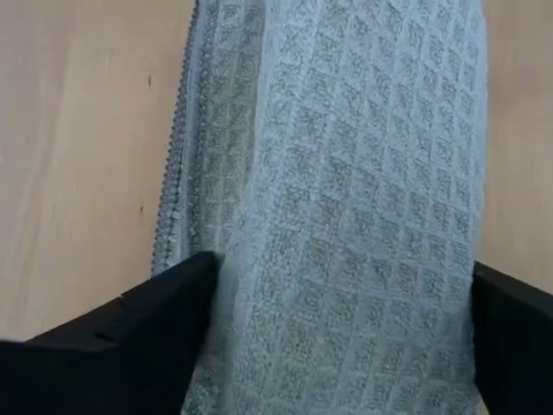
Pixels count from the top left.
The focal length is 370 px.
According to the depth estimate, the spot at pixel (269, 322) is seventy-nine millimetres from the camera.
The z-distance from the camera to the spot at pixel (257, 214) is eighty-two millimetres.
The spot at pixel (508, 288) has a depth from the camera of seventy-nine millimetres.
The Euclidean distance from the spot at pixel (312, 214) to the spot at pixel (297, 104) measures twenty-four millimetres.
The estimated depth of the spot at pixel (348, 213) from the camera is eighty-three millimetres.
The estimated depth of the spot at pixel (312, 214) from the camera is eighty millimetres.
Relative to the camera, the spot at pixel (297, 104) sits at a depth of eighty-two millimetres.
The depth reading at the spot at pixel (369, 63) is eighty-six millimetres.
